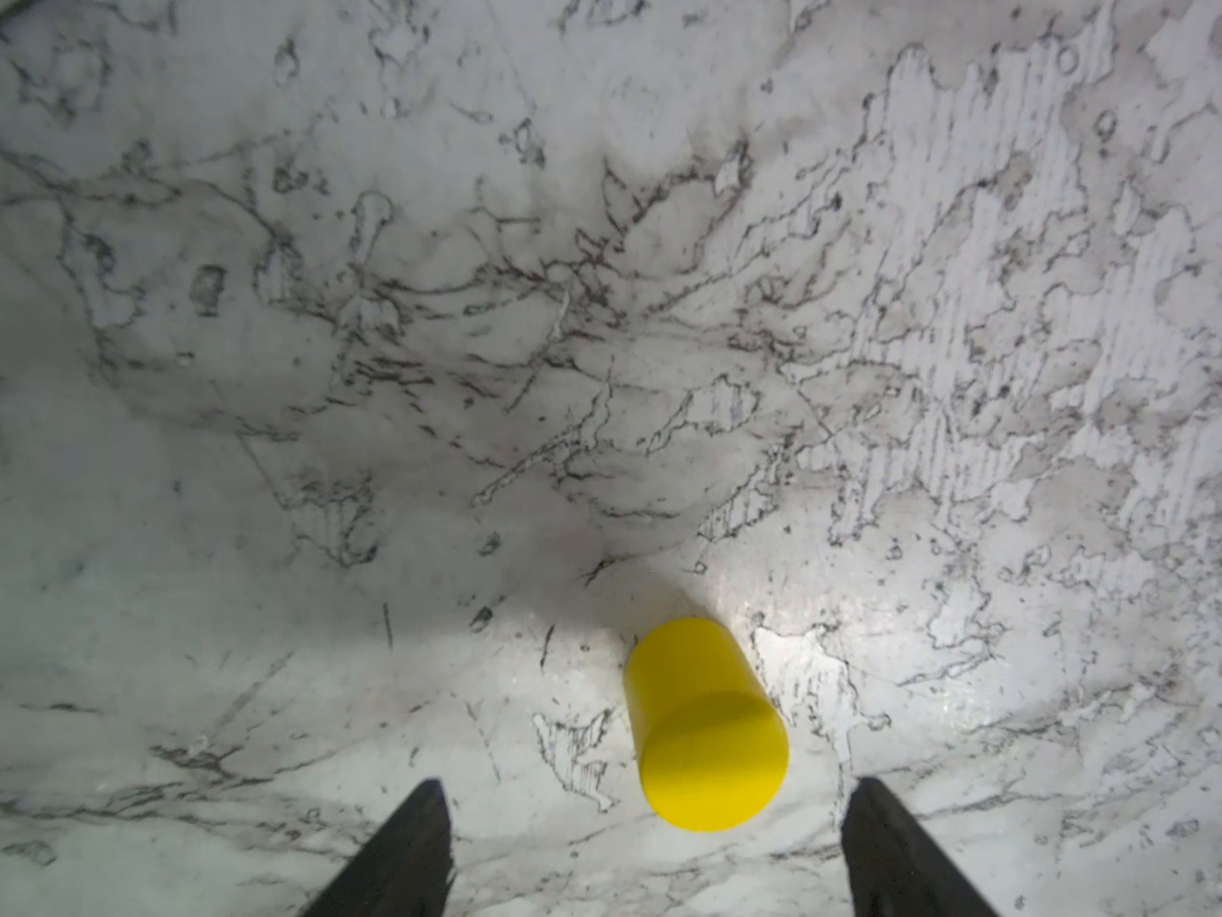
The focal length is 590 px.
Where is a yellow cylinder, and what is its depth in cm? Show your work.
Position in the image: (700, 721)
Edges: (633, 736), (777, 712)
Size in the image = √((777 - 633)² + (736 - 712)²) = 146 px
Real size ≈ 2.8 cm
Depth = focal length × real size / size in the image = 590 × 2.8 / 146 = 11.3 cm
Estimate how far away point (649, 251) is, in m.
0.120
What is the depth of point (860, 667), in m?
0.150
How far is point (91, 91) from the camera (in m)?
0.101
